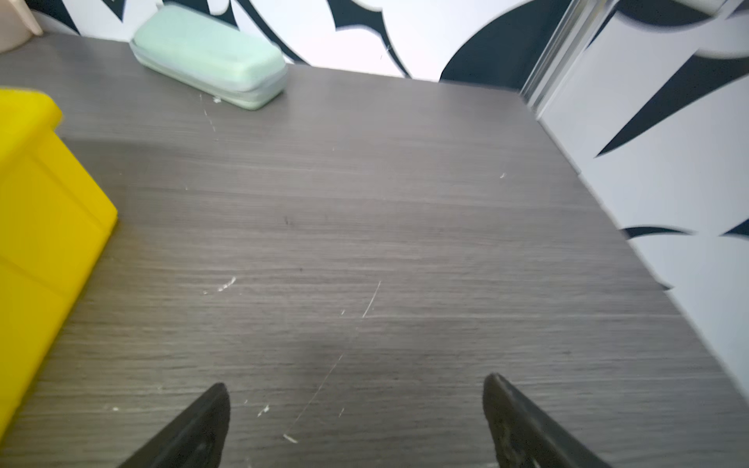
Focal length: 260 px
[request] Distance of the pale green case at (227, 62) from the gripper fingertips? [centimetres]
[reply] 27.4cm.
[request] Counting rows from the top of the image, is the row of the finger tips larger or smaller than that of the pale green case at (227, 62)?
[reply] Larger.
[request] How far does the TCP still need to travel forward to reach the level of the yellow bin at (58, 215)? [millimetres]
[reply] 64mm.
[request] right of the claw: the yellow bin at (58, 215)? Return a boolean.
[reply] False
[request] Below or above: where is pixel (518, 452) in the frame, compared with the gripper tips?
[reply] Below.
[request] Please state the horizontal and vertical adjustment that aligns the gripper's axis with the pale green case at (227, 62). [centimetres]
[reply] 11.9cm left / 11.0cm up.
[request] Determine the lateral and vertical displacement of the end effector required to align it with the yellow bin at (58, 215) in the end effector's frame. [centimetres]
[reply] 15.4cm left / 3.5cm up.
